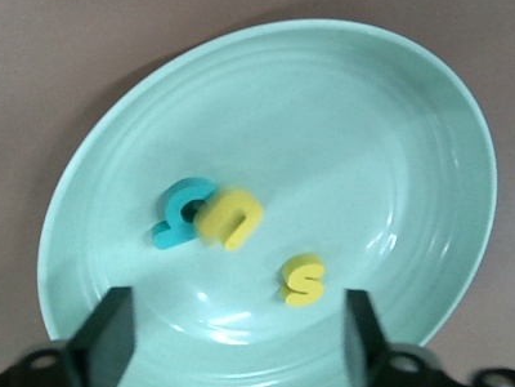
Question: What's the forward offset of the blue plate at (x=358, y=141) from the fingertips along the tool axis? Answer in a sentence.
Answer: Counting only the direction the gripper points, the blue plate at (x=358, y=141) is ahead of the jaw tips by 6.4cm.

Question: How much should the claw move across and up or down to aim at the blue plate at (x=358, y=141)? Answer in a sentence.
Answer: Pointing the fingers straight at the blue plate at (x=358, y=141) calls for a shift of 4.9cm right and 4.7cm up.

